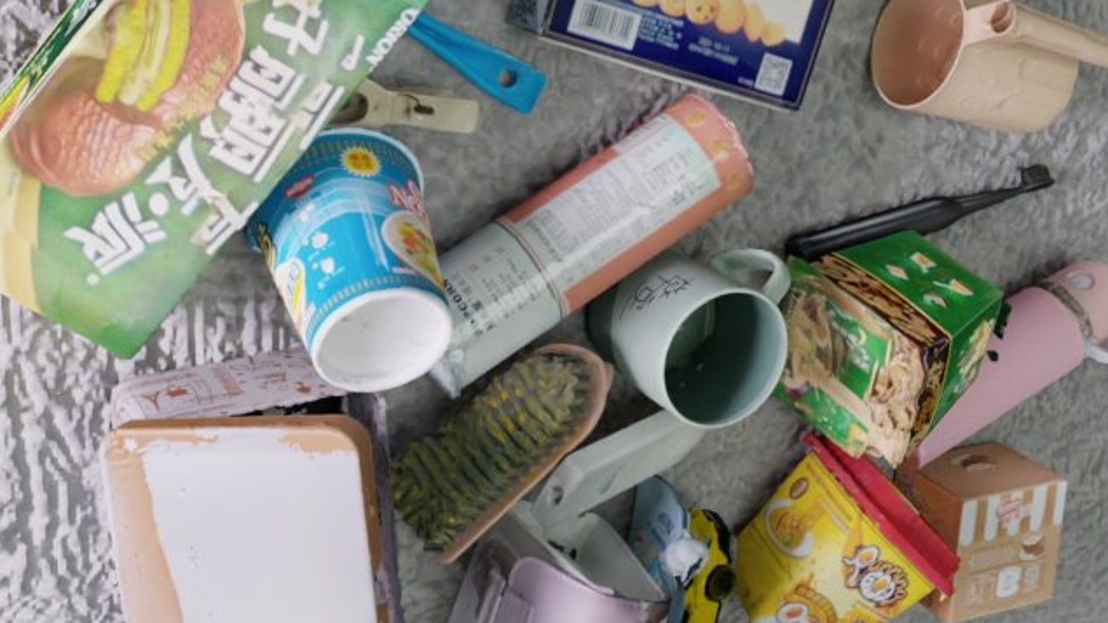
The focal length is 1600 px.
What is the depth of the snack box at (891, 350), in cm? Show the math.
Opposite edges: (891, 234), (891, 468)
Actual span across the line of sight: about 14.8 cm
Span in pixels = 468 - 234 = 234 px
Depth = focal length * actual span / span in pixels = 1600 * 14.8 / 234 = 101.2 cm
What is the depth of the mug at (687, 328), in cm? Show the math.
Opposite edges: (587, 336), (787, 336)
Actual span across the line of sight: about 11.7 cm
Span in pixels = 787 - 587 = 200 px
Depth = focal length * actual span / span in pixels = 1600 * 11.7 / 200 = 93.6 cm
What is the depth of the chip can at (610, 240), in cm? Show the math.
Opposite edges: (431, 370), (746, 150)
Actual span across the line of sight: about 21.7 cm
Span in pixels = sqrt((746 - 431)^2 + (370 - 150)^2) = 384 px
Depth = focal length * actual span / span in pixels = 1600 * 21.7 / 384 = 90.4 cm
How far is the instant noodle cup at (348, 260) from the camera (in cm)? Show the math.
Opposite edges: (324, 131), (378, 392)
Actual span across the line of sight: about 13.4 cm
Span in pixels = sqrt((378 - 324)^2 + (392 - 131)^2) = 267 px
Depth = focal length * actual span / span in pixels = 1600 * 13.4 / 267 = 80.3 cm
